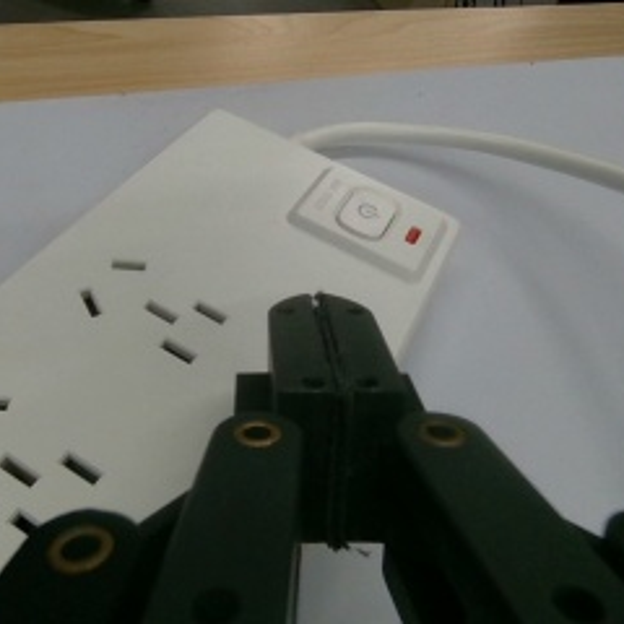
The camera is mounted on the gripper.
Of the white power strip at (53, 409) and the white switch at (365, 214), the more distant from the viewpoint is the white switch.
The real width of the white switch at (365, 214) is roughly 13 millimetres.
